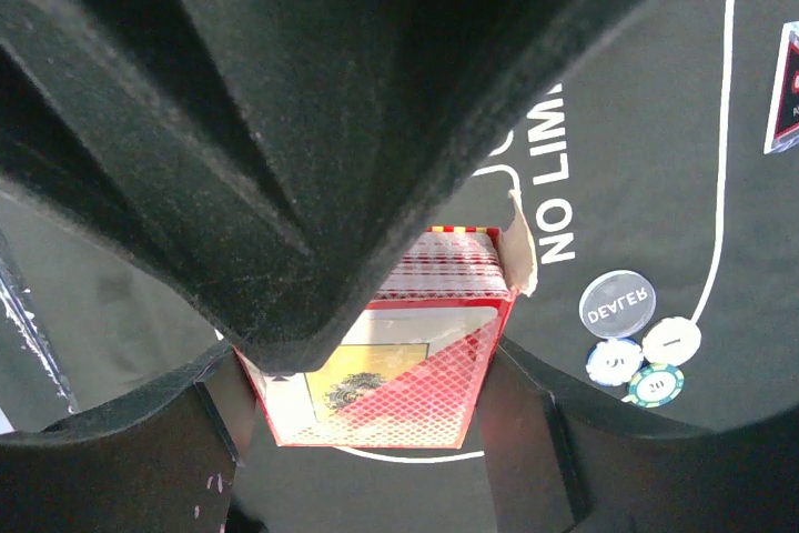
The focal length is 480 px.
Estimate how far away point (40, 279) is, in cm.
32.9
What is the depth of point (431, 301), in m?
0.100
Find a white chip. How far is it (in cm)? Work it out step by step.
Position in the image: (673, 339)
Opposite edges: (643, 342), (700, 342)
Apparent size = 700 − 643 = 57 px
True size ≈ 4.2 cm
Distance = focal length × true size ÷ apparent size = 480 × 4.2 ÷ 57 = 35.4 cm
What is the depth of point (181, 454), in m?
0.083
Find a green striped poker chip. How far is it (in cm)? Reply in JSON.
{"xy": [656, 385], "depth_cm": 35.2}
